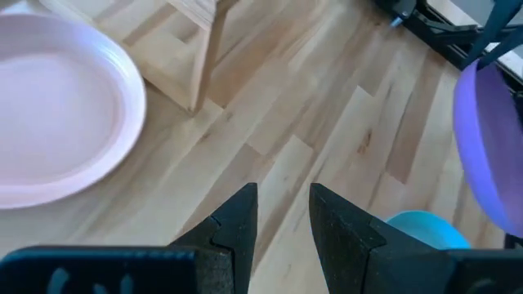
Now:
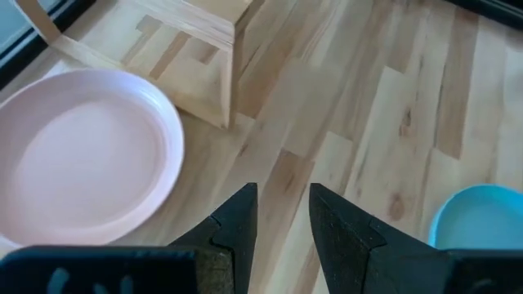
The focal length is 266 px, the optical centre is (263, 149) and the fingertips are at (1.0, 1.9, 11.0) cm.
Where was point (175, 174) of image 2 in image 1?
[127, 147]
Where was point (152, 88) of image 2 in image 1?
[120, 52]
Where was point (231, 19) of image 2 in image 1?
out of view
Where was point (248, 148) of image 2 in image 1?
[211, 136]
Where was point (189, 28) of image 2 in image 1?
[174, 0]
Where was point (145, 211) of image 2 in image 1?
[87, 179]
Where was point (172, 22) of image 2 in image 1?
out of view
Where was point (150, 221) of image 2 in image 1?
[92, 189]
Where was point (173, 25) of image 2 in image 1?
out of view
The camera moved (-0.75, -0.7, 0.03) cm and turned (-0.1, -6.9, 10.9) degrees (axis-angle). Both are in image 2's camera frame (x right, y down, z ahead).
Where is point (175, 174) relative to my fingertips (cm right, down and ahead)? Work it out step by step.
Match in image 1: (127, 147)
Lens distortion: small
Without the rotation = (127, 147) rotated by (0.1, 6.9, -10.9) degrees = (167, 168)
Disparity in x = 167 - 175 = -8 px, too small to triangulate
Estimated depth ≈ 26.8 cm
Right of the camera = (x - centre x) · depth / focal length = (175 - 263) · 26.8 / 266 = -8.9 cm
Down from the camera = (y - centre y) · depth / focal length = (174 - 149) · 26.8 / 266 = 2.5 cm
From the fingertips = (right, down, depth) - fingertips = (-8.9, 2.5, 26.8) - (1.0, 1.9, 11.0) = (-9.9, 0.6, 15.8) cm
Between the fingers? no
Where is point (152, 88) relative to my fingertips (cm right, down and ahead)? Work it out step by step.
Match in image 1: (120, 52)
Lens distortion: small
Without the rotation = (120, 52) rotated by (0.1, 6.9, -10.9) degrees = (144, 81)
Disparity in x = 144 - 152 = -8 px, too small to triangulate
Estimated depth ≈ 29.8 cm
Right of the camera = (x - centre x) · depth / focal length = (152 - 263) · 29.8 / 266 = -12.4 cm
Down from the camera = (y - centre y) · depth / focal length = (88 - 149) · 29.8 / 266 = -6.8 cm
From the fingertips = (right, down, depth) - fingertips = (-12.4, -6.8, 29.8) - (1.0, 1.9, 11.0) = (-13.4, -8.7, 18.8) cm
Between the fingers? no
